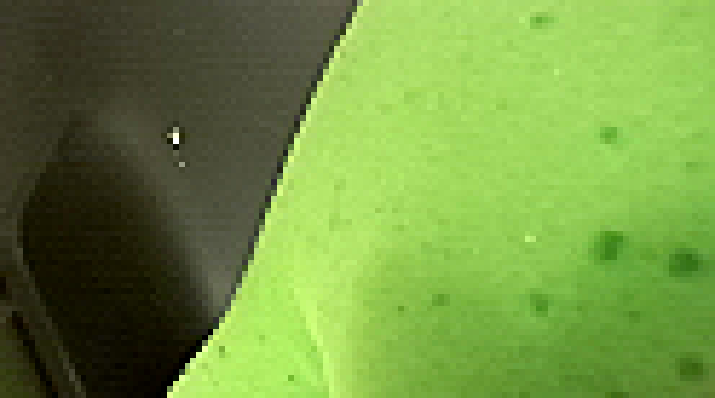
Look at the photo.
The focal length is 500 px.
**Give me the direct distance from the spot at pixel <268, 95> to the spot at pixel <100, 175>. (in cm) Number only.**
7

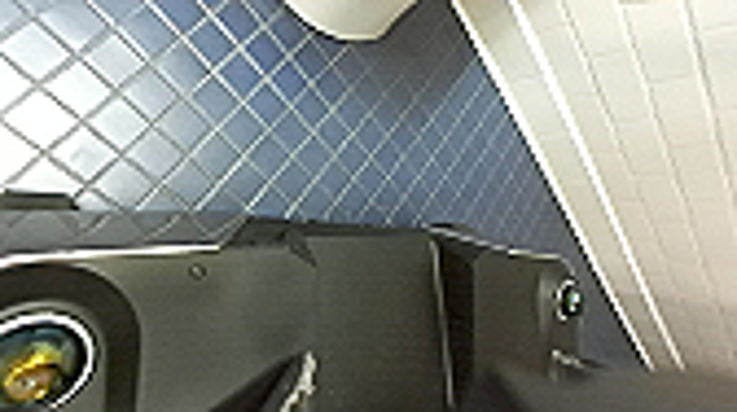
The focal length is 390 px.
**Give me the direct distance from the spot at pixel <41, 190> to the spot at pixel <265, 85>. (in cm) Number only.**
30

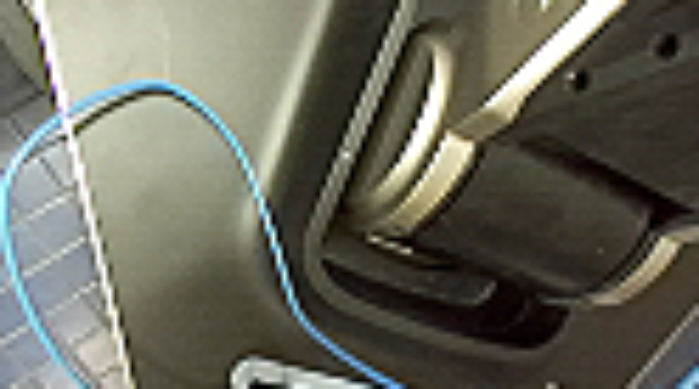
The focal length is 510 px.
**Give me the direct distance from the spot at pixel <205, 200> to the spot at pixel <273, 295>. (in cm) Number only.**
7

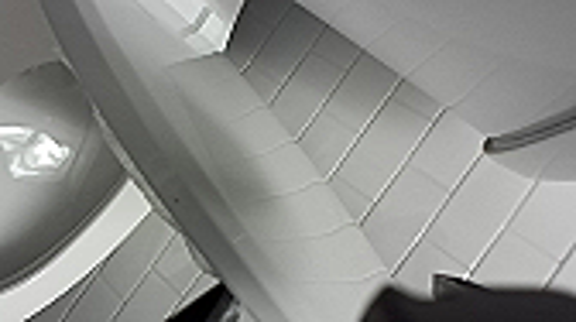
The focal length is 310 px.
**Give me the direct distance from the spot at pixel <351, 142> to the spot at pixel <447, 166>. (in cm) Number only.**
15

